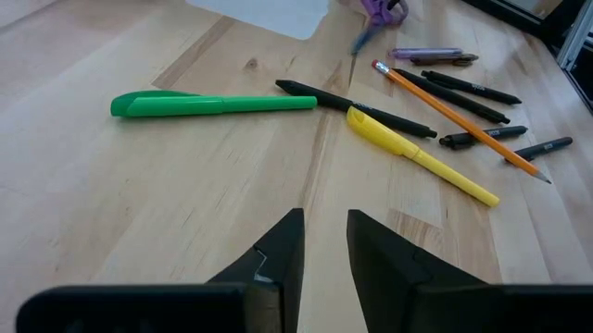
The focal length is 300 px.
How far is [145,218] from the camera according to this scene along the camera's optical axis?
0.15 metres

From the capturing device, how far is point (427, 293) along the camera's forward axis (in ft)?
0.17

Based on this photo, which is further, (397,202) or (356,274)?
(397,202)

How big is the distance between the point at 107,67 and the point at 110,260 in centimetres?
13.2

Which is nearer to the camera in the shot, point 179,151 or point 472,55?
point 179,151

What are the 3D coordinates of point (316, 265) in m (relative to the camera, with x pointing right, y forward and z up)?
(0.009, 0.161, -0.052)

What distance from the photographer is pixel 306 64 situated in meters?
0.27

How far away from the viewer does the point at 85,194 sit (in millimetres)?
144

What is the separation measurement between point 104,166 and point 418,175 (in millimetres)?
208

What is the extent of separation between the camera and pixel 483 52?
448 millimetres

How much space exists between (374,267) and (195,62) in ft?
0.68

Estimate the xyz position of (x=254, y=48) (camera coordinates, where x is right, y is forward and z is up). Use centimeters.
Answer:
(-3.9, 26.0, 10.6)

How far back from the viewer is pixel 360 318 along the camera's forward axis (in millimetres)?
152

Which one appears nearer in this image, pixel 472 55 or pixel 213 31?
pixel 213 31

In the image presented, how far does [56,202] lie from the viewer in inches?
5.43

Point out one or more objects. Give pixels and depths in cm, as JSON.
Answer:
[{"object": "yellow marker", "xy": [422, 157], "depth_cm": 23.5}, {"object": "green pen", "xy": [214, 104], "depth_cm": 19.7}]

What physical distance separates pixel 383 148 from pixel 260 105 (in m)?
0.10

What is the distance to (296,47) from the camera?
0.28 meters
